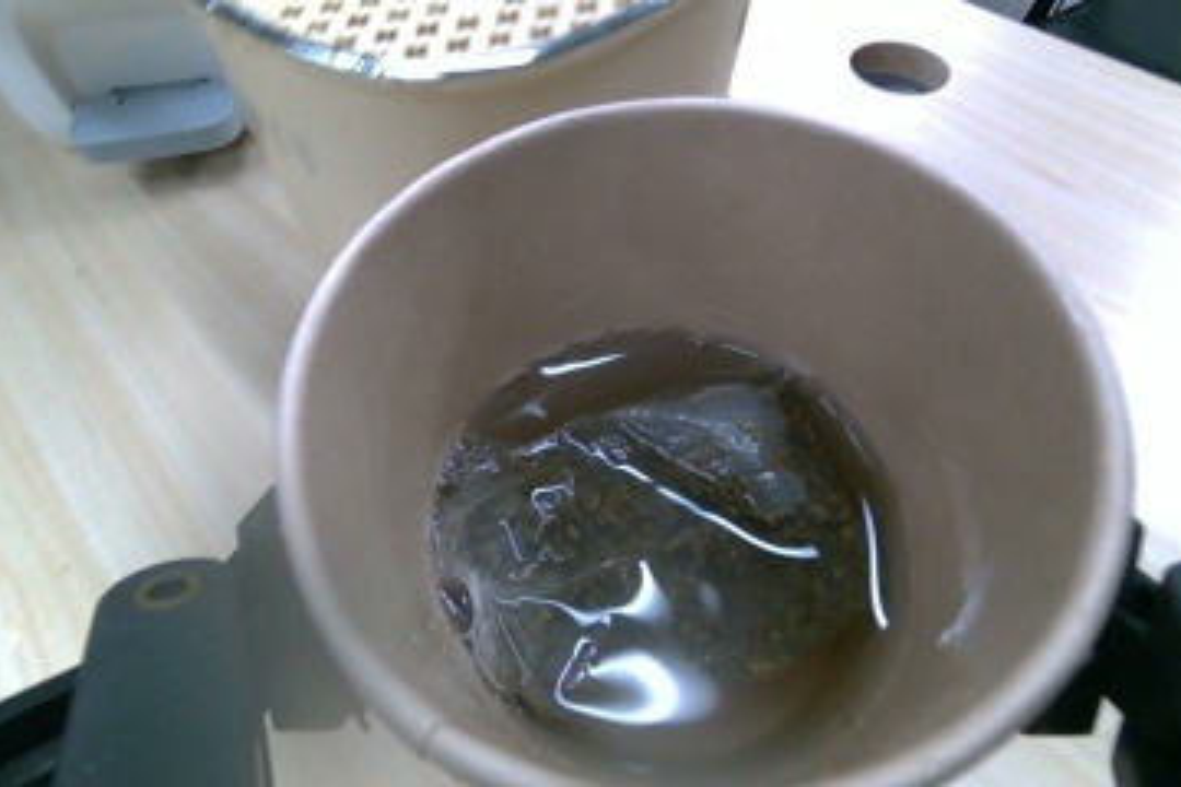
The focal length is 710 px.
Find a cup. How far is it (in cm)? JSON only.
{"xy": [700, 218], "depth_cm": 11.3}
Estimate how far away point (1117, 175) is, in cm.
31.1
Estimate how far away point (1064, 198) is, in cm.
30.3
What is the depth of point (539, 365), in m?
0.139
